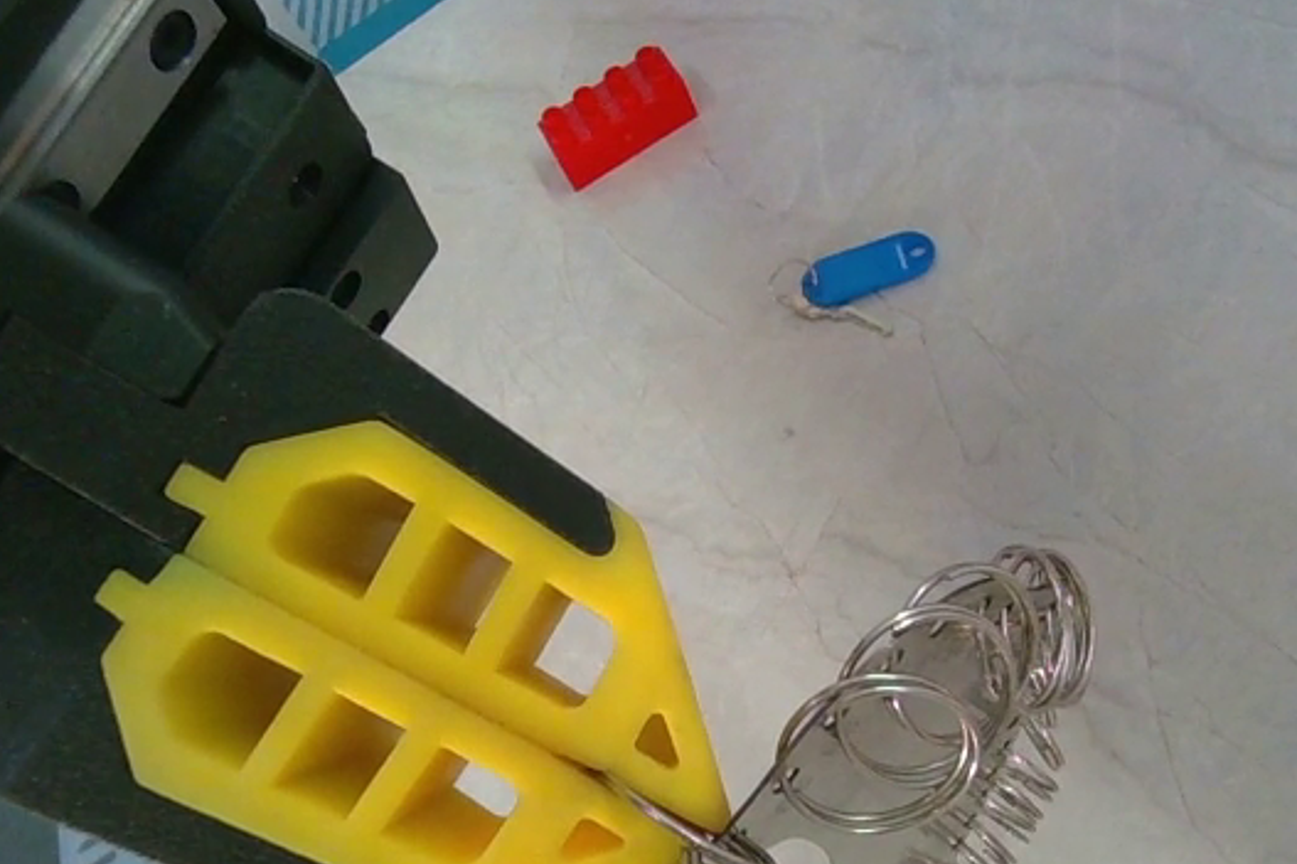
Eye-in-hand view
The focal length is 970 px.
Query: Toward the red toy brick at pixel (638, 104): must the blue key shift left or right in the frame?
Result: left
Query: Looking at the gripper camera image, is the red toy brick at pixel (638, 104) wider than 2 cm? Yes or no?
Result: yes
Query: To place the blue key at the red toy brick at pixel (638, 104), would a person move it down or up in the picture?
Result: up
